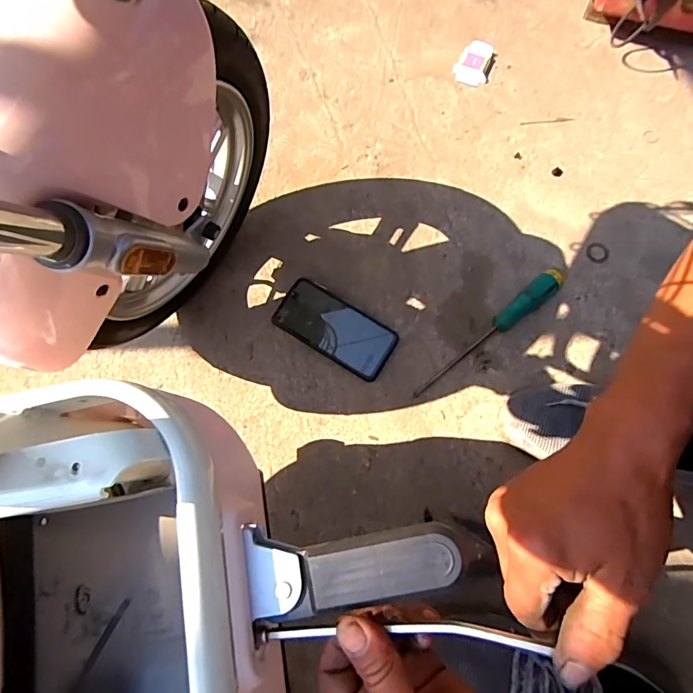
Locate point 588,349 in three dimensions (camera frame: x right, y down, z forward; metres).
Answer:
(0.325, 0.004, 0.591)

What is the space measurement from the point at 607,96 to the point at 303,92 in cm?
49.3

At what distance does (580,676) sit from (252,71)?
53.7cm

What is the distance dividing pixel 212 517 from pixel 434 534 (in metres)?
0.133

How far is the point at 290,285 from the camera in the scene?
2.066 feet

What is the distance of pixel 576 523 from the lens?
0.232 meters

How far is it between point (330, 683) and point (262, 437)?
13.36 inches

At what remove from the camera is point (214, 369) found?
23.70 inches

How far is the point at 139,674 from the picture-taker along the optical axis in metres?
0.384

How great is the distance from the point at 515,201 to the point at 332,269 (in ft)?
0.973

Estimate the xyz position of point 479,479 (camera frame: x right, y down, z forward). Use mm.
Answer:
(165, 165, 545)

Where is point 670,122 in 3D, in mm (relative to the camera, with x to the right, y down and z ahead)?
(504, -349, 684)

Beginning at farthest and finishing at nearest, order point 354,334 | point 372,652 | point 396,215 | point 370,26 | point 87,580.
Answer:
point 370,26 → point 396,215 → point 354,334 → point 87,580 → point 372,652

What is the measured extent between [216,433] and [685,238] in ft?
2.272

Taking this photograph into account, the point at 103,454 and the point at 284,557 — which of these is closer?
the point at 103,454

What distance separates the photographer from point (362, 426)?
0.574 metres

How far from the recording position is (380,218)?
2.168 feet

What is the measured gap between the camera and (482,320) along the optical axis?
614 mm

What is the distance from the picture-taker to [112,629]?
394 mm

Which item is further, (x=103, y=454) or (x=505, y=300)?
(x=505, y=300)

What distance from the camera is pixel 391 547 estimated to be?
26.1 centimetres

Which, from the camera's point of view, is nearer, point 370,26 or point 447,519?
point 447,519

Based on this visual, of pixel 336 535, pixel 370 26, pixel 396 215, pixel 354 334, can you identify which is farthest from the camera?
pixel 370 26
